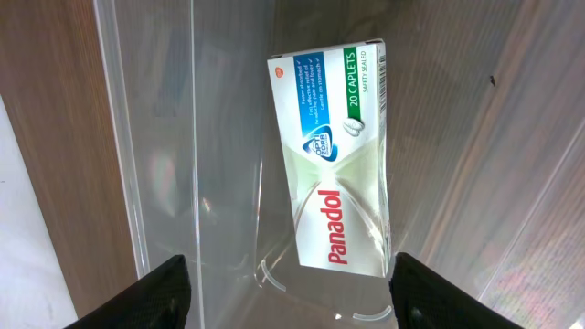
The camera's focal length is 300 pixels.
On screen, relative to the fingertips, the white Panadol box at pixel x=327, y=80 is higher.
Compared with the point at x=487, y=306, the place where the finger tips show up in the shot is higher.
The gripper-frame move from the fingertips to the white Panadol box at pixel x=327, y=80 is 16mm to the right, 48mm up and 61mm forward.
